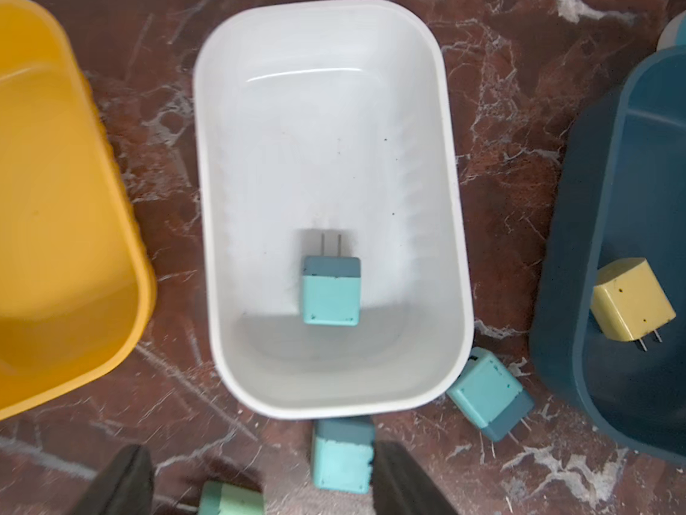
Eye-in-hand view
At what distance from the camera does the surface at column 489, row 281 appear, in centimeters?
34.9
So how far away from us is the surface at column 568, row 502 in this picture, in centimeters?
35.6
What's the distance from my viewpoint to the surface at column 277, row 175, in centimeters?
31.2
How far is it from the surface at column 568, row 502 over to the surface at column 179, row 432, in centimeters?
29.7
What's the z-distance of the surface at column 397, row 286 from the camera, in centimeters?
33.0
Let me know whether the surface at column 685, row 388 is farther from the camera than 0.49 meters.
No.
